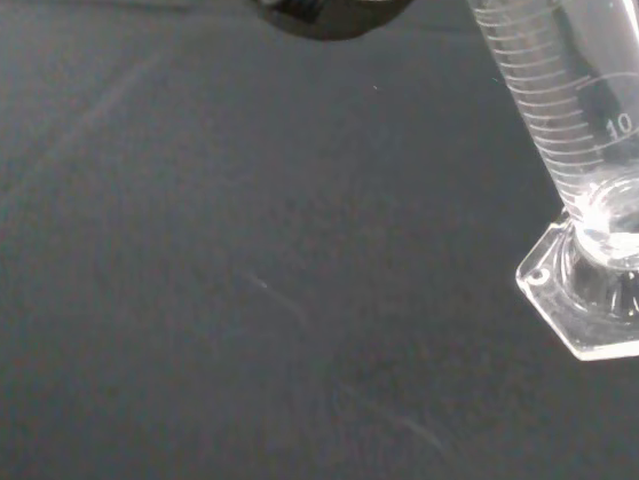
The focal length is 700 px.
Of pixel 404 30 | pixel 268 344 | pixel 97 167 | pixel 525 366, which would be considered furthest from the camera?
pixel 404 30

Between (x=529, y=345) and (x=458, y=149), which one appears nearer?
(x=529, y=345)

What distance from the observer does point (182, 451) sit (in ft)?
0.81

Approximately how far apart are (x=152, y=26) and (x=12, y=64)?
0.10 m

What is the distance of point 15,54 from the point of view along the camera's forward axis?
0.48m

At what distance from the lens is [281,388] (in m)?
0.26

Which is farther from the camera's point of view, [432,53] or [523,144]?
[432,53]

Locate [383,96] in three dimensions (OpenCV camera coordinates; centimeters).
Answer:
(3.5, -7.8, 38.3)

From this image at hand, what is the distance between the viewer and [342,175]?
0.34 metres

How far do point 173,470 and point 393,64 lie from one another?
25.9 cm

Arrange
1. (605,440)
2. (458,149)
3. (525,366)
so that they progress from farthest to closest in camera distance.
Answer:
(458,149) > (525,366) > (605,440)

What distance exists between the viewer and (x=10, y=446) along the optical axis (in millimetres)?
262

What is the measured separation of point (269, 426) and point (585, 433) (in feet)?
0.35

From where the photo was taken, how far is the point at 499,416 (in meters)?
0.24

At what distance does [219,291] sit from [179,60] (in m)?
0.20

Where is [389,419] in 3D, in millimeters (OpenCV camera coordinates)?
(25, 63, 243)

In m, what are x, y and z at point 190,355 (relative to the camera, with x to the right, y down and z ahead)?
(-0.051, 0.046, 0.278)

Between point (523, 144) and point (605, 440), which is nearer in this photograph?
point (605, 440)

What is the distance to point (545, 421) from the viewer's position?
233mm

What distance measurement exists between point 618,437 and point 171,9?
40.5 centimetres

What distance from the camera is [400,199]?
12.70 inches

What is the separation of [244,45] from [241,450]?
11.15 inches

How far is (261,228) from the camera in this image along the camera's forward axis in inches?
12.74
